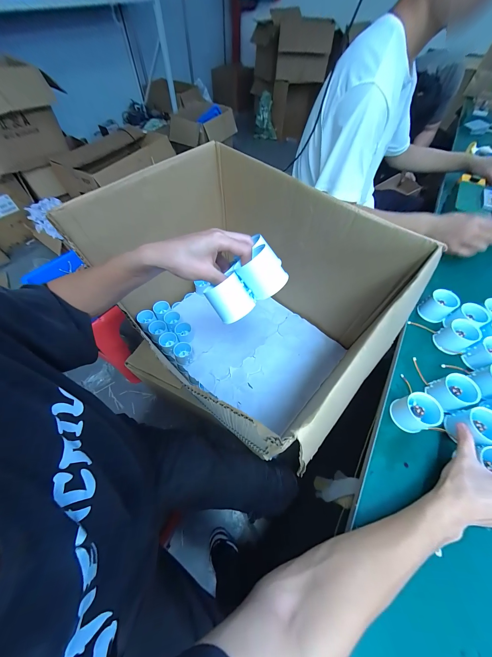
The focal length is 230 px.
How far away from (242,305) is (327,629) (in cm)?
33.3

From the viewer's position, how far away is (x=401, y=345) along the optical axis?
1.542 ft

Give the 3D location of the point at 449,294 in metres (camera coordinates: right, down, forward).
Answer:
(0.427, -0.071, 0.475)

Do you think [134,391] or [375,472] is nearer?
[375,472]

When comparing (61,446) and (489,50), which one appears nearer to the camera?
(61,446)

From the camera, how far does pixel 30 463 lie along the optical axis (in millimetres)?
199

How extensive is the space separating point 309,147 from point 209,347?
0.722m

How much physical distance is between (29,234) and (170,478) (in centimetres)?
193.6

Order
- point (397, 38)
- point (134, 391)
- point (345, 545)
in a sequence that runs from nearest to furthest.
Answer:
point (345, 545) < point (397, 38) < point (134, 391)

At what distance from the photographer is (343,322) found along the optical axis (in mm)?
666

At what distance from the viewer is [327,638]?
0.209 m

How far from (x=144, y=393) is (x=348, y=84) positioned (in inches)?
51.48

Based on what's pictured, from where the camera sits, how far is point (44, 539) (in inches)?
7.19

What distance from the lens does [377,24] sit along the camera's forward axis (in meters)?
0.534

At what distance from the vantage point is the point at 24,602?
0.154 meters

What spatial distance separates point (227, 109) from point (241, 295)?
7.534 ft

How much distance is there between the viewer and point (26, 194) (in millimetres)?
1401

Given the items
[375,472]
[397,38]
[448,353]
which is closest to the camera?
[375,472]

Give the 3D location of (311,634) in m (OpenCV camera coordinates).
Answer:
(0.061, 0.284, 0.210)

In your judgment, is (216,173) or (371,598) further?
(216,173)

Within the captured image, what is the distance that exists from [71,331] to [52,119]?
5.658 feet

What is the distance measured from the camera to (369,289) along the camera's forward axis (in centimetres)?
53.7

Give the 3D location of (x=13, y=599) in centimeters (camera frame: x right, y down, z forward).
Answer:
(-15.5, 18.1, 15.1)
